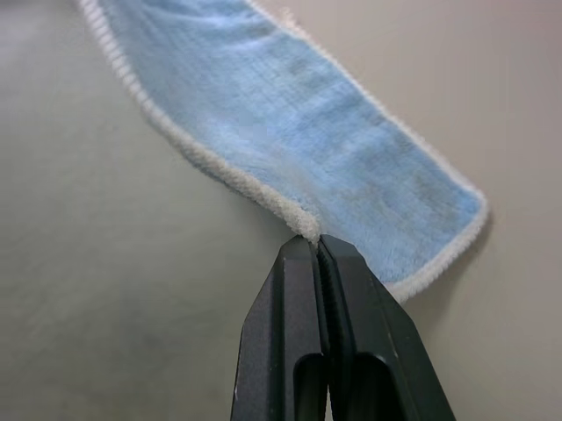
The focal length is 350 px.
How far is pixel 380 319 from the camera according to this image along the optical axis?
0.211 ft

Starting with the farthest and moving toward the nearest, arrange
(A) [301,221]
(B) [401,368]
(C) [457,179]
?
1. (C) [457,179]
2. (A) [301,221]
3. (B) [401,368]

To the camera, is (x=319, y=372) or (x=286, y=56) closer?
(x=319, y=372)

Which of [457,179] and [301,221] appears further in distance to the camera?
[457,179]

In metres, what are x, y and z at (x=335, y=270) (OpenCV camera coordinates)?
(0.012, 0.013, 0.075)

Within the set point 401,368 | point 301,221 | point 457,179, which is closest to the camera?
point 401,368

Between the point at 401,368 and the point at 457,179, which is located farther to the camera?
the point at 457,179

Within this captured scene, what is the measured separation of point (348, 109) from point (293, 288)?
0.655ft

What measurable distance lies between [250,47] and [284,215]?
0.711 feet

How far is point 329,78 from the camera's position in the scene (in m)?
0.257

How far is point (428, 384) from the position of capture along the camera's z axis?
0.056 metres

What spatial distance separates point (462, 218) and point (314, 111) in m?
0.117

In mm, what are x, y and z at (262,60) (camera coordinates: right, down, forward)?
(-12, -116, 265)

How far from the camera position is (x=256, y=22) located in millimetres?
285

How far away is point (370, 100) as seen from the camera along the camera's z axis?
0.247 m

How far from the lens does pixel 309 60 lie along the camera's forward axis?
26.6 centimetres

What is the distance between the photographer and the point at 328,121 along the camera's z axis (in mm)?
236

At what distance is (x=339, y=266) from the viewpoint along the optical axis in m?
0.075

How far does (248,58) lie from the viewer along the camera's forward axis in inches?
10.44

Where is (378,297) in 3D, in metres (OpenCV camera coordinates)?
(0.020, 0.017, 0.068)

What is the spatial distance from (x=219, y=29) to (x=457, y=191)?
21.7 cm

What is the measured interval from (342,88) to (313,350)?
0.227 m

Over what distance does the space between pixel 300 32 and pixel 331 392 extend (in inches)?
11.25
